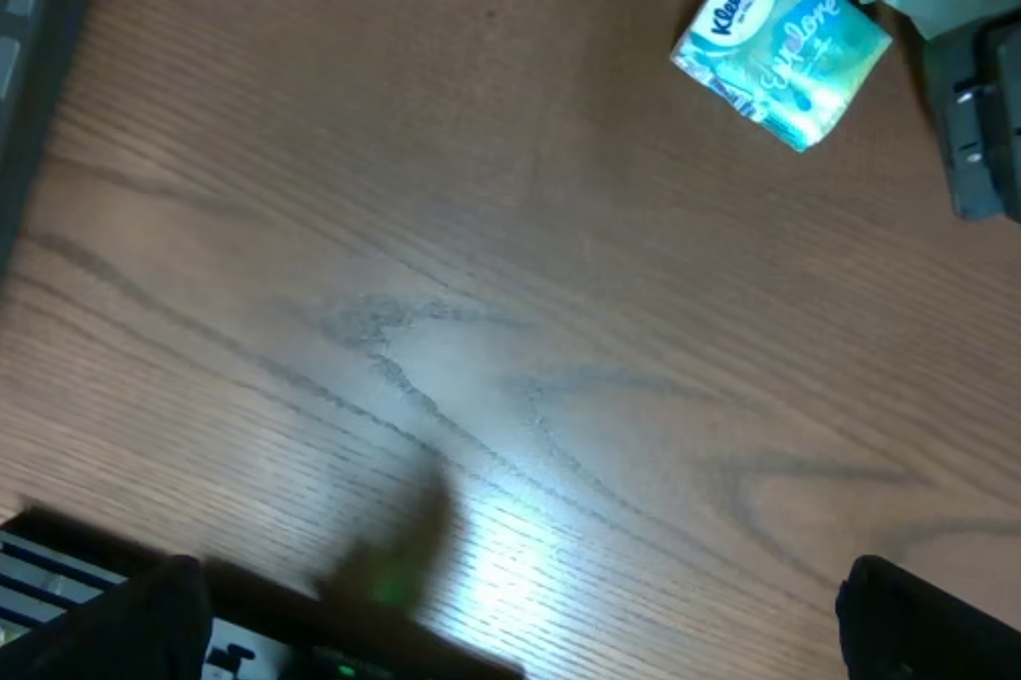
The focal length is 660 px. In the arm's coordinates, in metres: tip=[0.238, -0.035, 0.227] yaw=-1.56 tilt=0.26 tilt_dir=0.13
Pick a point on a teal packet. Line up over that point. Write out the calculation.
Teal packet: at (783, 53)
Spot straight below the gripper: (528, 339)
Gap right in the picture ≈ 0.104 m
Gap up in the picture ≈ 0.126 m
Picture right, in the arm's axes = (cos(yaw), sin(yaw)) = (cos(-1.56), sin(-1.56)) = (0.011, -1.000)
Picture up, in the arm's axes = (-sin(yaw), cos(yaw)) = (1.000, 0.011)
Move = gap right × picture right + gap up × picture up = 0.104 × (0.011, -1.000) + 0.126 × (1.000, 0.011) = (0.127, -0.103) m
Goal = tip + move = (0.238, -0.035) + (0.127, -0.103) = (0.365, -0.138) m
Length of the move = √(0.127² + (-0.103)²) = 0.164 m
Lined up before moving (within 0.02 m)? 0.164 ≥ 0.02, so no
